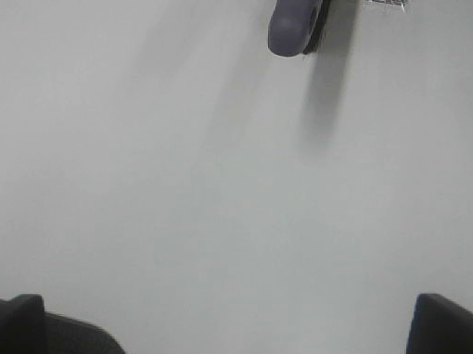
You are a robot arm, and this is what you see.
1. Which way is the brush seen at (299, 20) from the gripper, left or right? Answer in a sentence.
To center on the brush seen at (299, 20), the arm must translate right.
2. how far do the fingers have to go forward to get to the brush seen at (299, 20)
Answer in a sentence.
In the pointing direction, the distance still to close between the jaws and the brush seen at (299, 20) is 8.4in.
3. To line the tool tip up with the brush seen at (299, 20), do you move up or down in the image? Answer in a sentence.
As shown by the wrist cam, the gripper reaches the brush seen at (299, 20) in aim by moving up.
